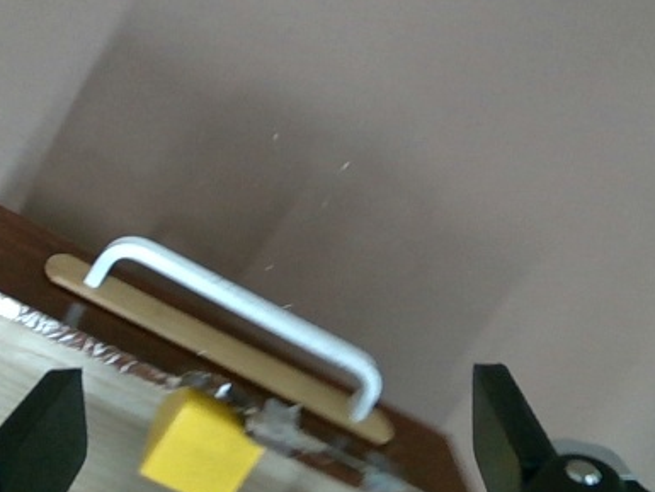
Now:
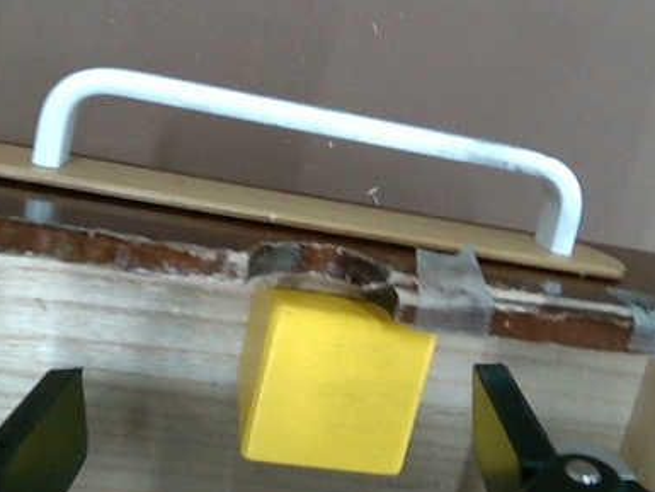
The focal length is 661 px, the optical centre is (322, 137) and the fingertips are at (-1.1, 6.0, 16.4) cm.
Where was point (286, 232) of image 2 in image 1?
[205, 364]
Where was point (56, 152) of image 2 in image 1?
[99, 279]
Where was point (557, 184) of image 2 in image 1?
[363, 382]
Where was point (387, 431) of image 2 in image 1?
[220, 485]
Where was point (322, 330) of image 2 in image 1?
[206, 421]
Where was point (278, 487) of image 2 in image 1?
[153, 490]
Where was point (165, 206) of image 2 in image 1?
[145, 329]
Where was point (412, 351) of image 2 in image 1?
[250, 448]
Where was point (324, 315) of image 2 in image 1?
[210, 413]
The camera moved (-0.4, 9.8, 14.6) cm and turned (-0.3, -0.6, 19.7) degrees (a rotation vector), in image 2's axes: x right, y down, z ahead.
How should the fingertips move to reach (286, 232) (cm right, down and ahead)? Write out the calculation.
In image 1: (205, 364)
Lens distortion: small
Corrected for the turn = (205, 364) rotated by (0.3, 0.6, -19.7) degrees = (295, 385)
Disparity in y = 385 − 232 = 153 px
Pixels from centre = 385 − 137 = 248 px
Depth = (focal length × move down − pixels from centre × move ahead) / disparity = (661 × 9.8 − 248 × 14.6) / 153 = (6477.8 − 3620.8) / 153 = 2857 / 153 = 18.7 cm
Right of the camera = (x − centre x) × depth / focal length = (286 − 322) × 18.7 / 661 = -1.0 cm
Down from the camera = (y − centre y) × depth / focal length = (232 − 137) × 18.7 / 661 = 2.7 cm
From the fingertips = (right, down, depth) − fingertips = (-1.0, 2.7, 18.7) − (-1.1, 6.0, 16.4) = (0.1, -3.3, 2.3) cm
Between the fingers? no
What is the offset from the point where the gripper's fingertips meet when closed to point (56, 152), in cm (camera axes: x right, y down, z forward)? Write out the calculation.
In image 1: (99, 279)
Lens distortion: small
Corrected for the turn = (99, 279) rotated by (0.3, 0.6, -19.7) degrees = (167, 340)
Disparity in y = 340 − 152 = 188 px
Pixels from centre = 340 − 137 = 203 px
Depth = (focal length × move down − pixels from centre × move ahead) / disparity = (661 × 9.8 − 203 × 14.6) / 188 = (6477.8 − 2963.8) / 188 = 3514 / 188 = 18.7 cm
Right of the camera = (x − centre x) × depth / focal length = (56 − 322) × 18.7 / 661 = -7.5 cm
Down from the camera = (y − centre y) × depth / focal length = (152 − 137) × 18.7 / 661 = 0.4 cm
From the fingertips = (right, down, depth) − fingertips = (-7.5, 0.4, 18.7) − (-1.1, 6.0, 16.4) = (-6.4, -5.6, 2.3) cm
Between the fingers? no
